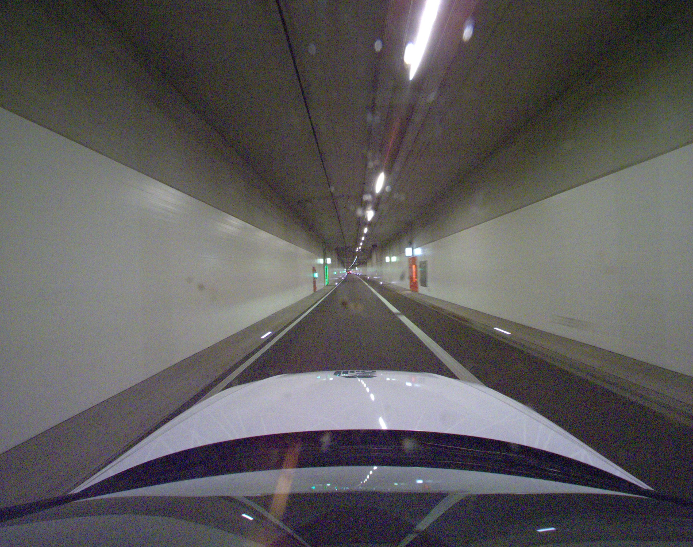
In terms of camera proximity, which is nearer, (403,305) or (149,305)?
(149,305)

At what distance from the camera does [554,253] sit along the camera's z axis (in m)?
5.66

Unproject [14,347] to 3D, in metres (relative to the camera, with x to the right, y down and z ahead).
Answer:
(-3.04, 0.67, 2.34)

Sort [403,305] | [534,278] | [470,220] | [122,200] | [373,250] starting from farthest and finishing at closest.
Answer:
[373,250], [403,305], [470,220], [534,278], [122,200]

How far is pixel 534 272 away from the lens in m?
6.32

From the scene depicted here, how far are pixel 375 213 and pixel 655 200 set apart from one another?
1188 centimetres

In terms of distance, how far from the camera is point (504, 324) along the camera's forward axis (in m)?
6.92

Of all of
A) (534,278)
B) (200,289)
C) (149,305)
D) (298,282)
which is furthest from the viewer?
(298,282)

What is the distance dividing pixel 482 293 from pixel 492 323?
6.55ft

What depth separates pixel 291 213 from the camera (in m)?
13.5

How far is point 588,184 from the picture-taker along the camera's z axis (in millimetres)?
4779

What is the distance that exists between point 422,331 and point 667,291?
411cm

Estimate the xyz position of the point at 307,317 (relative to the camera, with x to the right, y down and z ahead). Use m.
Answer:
(-1.49, 1.53, 8.77)

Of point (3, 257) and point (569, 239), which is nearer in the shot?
point (3, 257)

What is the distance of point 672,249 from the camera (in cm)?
359

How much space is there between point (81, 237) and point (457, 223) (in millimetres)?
10875

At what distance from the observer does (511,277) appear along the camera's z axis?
7.27 m

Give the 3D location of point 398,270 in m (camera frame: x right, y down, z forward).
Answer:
(4.58, -0.10, 25.29)

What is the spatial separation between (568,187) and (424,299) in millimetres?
8909

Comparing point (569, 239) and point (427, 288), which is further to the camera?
point (427, 288)

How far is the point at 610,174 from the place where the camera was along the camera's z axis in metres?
4.37

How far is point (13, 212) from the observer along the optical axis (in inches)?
94.3

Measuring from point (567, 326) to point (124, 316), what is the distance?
7.79 m
